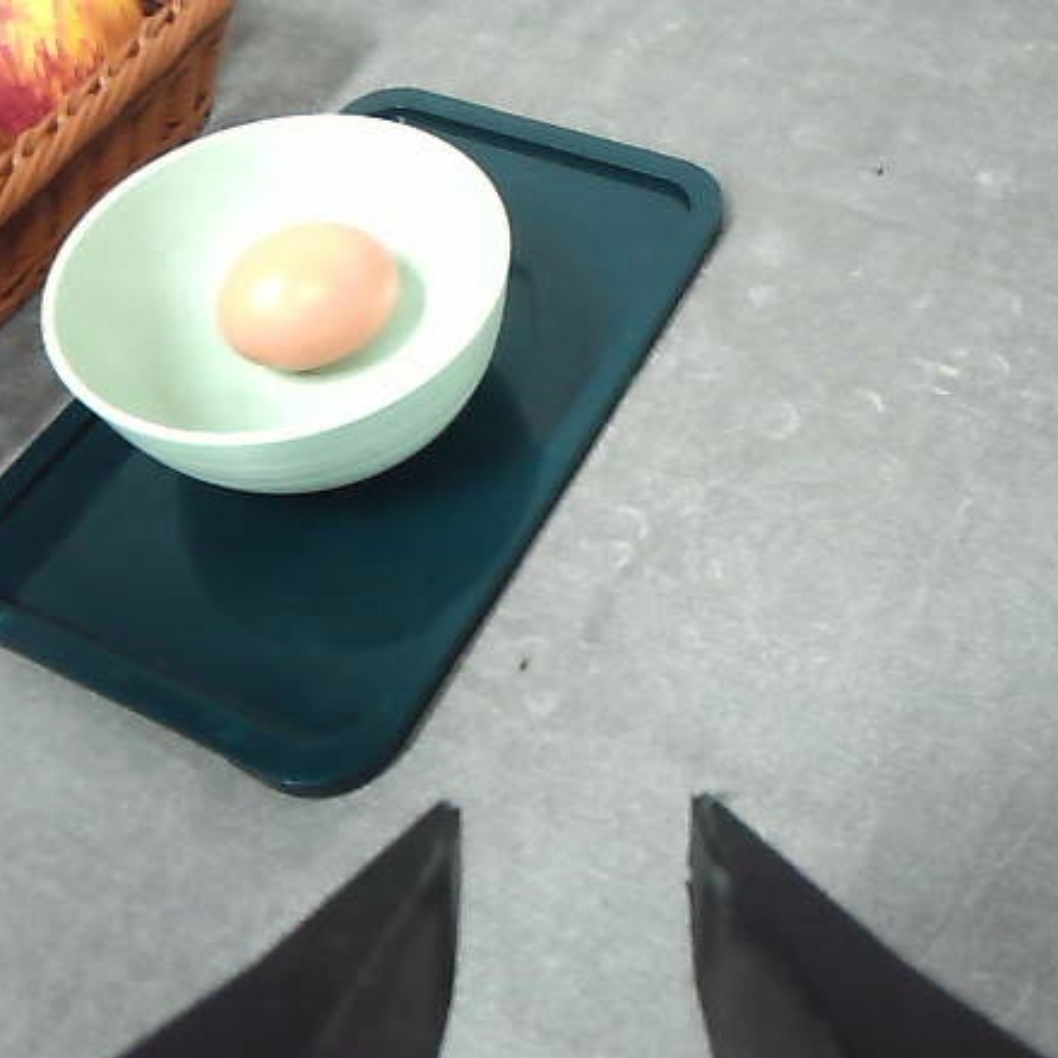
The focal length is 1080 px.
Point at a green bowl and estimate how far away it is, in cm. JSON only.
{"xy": [135, 347], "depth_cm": 32.8}
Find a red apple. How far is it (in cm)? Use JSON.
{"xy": [18, 49], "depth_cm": 37.4}
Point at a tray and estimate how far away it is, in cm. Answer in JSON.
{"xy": [292, 631], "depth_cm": 31.5}
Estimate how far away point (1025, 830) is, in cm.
27.7
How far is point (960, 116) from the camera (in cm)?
42.1
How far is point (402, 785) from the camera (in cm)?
29.3
